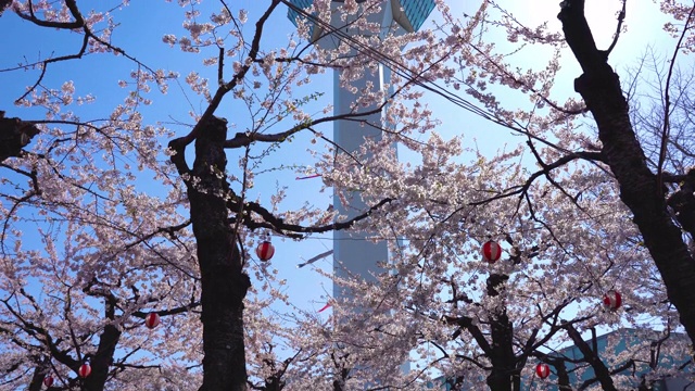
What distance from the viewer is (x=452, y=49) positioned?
6.93 metres

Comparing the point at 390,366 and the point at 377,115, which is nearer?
the point at 390,366

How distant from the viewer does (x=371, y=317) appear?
8461mm

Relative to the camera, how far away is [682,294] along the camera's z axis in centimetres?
296

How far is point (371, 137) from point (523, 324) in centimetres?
383

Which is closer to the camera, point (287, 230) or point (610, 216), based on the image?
point (287, 230)

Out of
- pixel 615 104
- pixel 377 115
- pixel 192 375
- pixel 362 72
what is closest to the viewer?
pixel 615 104

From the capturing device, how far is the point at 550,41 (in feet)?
17.4

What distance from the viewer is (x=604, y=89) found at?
11.6 ft

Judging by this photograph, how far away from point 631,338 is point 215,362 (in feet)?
28.2

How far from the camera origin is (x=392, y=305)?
25.8 feet

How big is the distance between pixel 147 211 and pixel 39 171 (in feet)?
4.41

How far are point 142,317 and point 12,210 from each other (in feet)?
12.8

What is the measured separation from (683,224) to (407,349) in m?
4.97

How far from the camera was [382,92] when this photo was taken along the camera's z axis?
24.0ft

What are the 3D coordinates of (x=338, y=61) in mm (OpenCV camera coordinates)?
(-111, -1606, 6684)

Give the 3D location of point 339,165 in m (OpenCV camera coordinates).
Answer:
(-0.12, -0.43, 8.08)

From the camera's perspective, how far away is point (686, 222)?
166 inches

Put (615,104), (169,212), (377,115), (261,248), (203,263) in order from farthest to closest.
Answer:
(377,115), (169,212), (261,248), (203,263), (615,104)

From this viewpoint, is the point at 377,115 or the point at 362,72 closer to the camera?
the point at 362,72

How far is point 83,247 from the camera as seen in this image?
9711 mm

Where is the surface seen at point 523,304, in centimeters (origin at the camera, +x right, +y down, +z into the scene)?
(279, 172, 882)

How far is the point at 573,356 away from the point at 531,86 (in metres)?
12.1
